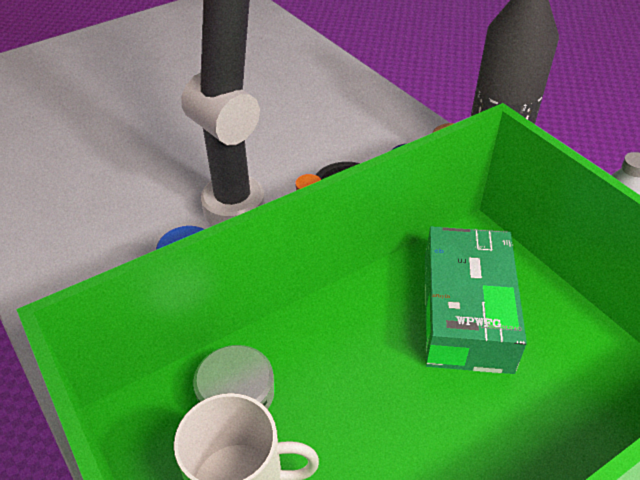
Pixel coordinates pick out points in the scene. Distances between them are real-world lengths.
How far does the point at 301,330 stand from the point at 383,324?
99mm

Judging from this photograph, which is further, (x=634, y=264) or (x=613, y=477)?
(x=634, y=264)

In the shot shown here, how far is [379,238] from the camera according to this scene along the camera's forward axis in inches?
32.17

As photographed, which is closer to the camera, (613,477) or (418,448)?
(613,477)

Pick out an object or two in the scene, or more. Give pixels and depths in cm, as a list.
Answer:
- mug (235, 443): 66.0 cm

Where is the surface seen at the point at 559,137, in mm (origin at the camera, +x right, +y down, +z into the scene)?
(778, -333, 2088)

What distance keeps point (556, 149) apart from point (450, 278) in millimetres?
193

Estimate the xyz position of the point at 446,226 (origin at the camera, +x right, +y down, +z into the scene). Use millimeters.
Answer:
(175, -19, 891)

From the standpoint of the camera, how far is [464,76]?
2.348 metres

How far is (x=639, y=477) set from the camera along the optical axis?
54.8cm

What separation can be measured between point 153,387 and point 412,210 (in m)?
0.379

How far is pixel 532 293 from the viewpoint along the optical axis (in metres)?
0.806

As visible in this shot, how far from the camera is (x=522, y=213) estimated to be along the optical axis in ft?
2.751

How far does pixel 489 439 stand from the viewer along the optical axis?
669mm

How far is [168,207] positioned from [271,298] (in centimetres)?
25.4

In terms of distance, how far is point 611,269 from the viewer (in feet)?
2.444

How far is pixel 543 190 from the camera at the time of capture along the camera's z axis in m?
0.789

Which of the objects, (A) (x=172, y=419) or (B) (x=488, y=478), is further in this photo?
(A) (x=172, y=419)
